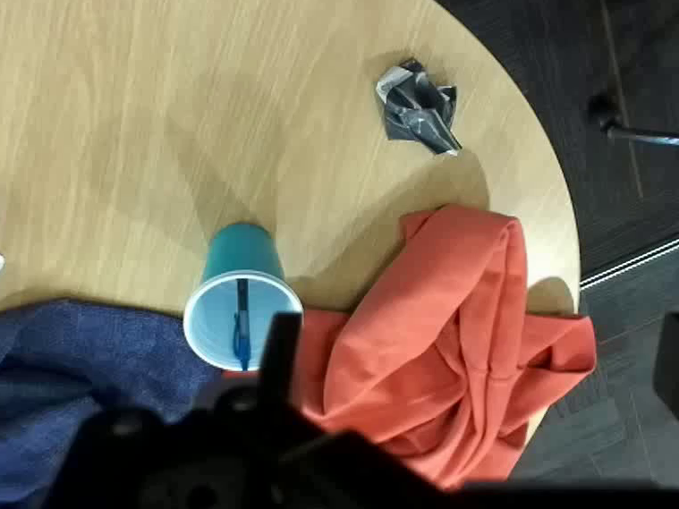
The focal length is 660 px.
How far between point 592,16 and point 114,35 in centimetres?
115.3

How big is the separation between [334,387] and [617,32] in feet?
3.701

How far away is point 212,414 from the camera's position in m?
0.114

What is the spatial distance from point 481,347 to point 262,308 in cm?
23.1

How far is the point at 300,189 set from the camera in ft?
2.048

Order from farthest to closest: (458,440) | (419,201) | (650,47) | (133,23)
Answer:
1. (650,47)
2. (458,440)
3. (419,201)
4. (133,23)

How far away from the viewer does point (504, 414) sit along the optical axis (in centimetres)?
70.5

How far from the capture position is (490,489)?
0.095m

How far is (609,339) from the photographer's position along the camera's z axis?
181.7 centimetres

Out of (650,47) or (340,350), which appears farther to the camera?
(650,47)

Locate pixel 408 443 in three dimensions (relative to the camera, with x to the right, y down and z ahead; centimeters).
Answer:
(7.5, 20.6, 71.1)

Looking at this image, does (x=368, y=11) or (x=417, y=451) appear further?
(x=417, y=451)

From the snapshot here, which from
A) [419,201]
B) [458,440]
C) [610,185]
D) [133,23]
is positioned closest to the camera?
[133,23]

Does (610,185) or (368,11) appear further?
(610,185)

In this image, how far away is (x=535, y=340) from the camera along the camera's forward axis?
71.5cm

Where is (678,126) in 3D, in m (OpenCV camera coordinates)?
(0.799, -0.301, 1.532)

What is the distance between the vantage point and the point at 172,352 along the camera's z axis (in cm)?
66.8

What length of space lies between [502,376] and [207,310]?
0.310m

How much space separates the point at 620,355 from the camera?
1.855 metres

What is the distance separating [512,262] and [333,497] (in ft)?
1.931

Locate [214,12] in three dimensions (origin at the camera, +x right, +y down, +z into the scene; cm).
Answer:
(-10.1, -19.4, 53.3)

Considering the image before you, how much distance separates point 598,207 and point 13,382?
1380mm

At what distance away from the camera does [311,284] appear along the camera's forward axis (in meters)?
0.678
